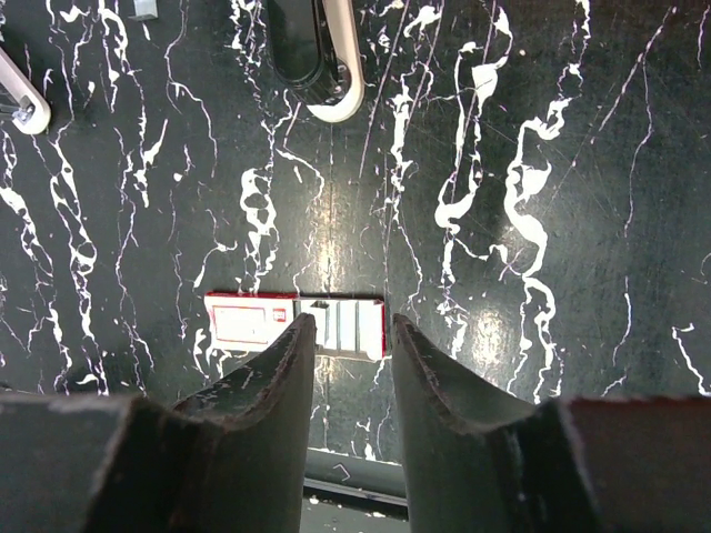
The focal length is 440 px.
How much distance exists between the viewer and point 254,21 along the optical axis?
266mm

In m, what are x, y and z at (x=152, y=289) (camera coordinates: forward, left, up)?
(0.330, 0.158, -0.014)

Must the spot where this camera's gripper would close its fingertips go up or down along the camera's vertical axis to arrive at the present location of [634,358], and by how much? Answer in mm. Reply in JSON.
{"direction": "down", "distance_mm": 31}

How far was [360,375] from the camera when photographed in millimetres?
300

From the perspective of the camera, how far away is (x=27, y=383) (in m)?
0.390

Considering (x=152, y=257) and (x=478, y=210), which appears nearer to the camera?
(x=478, y=210)

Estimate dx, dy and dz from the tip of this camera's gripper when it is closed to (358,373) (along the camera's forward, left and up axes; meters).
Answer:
(0.151, -0.001, -0.051)

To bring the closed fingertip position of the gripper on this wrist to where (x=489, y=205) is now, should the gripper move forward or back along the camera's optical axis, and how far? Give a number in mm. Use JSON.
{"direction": "forward", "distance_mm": 105}

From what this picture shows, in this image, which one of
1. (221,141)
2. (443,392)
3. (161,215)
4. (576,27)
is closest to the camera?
(443,392)

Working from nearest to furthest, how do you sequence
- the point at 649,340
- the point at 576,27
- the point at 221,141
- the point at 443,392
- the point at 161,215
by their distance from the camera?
1. the point at 443,392
2. the point at 576,27
3. the point at 649,340
4. the point at 221,141
5. the point at 161,215

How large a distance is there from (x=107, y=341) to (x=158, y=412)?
0.369 meters

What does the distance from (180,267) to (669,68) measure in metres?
0.322

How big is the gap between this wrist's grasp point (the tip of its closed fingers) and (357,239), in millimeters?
136

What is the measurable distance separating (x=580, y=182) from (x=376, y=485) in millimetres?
250

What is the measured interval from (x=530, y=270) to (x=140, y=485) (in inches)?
9.85

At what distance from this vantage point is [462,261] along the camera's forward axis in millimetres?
265

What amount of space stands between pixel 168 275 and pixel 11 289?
6.42 inches

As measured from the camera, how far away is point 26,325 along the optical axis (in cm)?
37.4

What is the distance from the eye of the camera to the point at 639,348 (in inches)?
9.81

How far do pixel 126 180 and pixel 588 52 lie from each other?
30.8 centimetres

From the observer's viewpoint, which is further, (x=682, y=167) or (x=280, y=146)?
(x=280, y=146)

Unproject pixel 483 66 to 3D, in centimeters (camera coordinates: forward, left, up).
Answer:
(23.9, -6.8, 11.3)

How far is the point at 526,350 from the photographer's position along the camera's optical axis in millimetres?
267

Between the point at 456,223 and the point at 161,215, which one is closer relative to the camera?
the point at 456,223

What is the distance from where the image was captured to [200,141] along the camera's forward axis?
0.962 ft

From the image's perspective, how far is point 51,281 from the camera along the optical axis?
1.165ft

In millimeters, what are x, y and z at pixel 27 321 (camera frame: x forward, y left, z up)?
(373, 289, -44)
